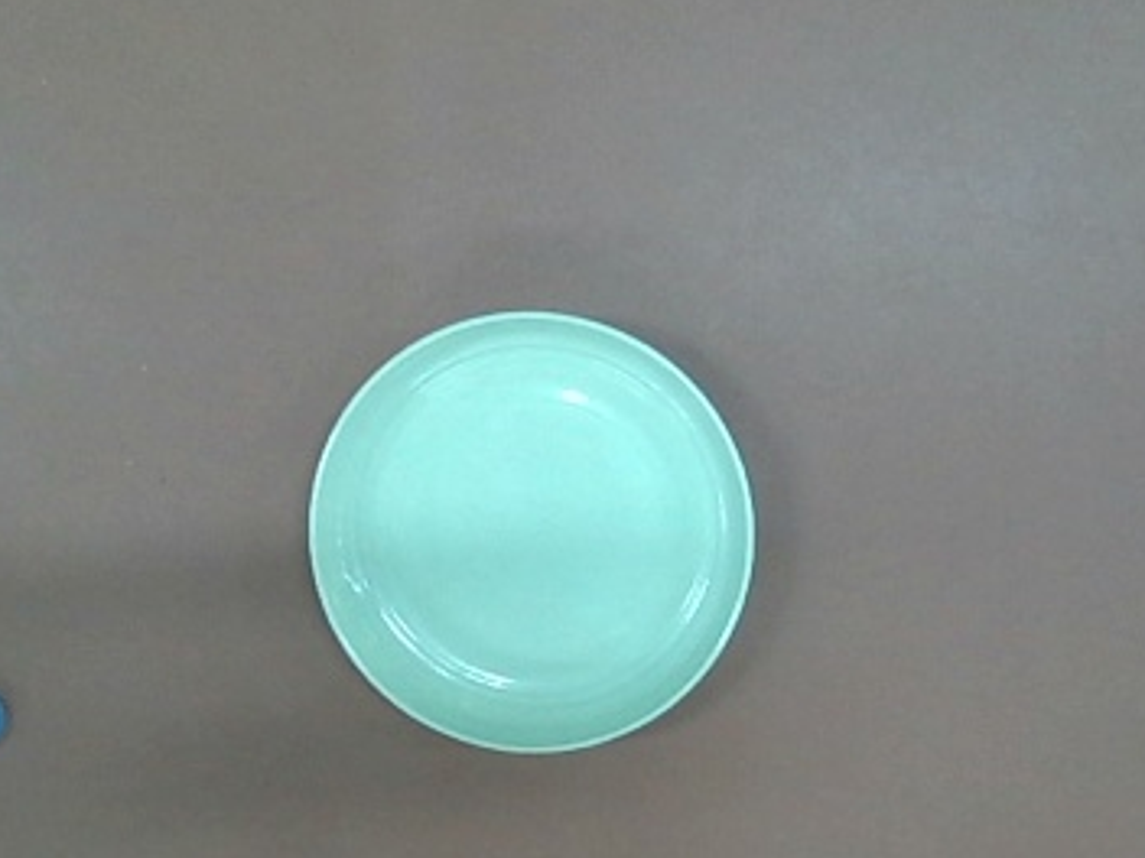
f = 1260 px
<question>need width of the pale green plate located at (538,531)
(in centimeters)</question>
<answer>about 20.0 cm</answer>
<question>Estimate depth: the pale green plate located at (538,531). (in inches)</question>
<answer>about 22.9 in</answer>
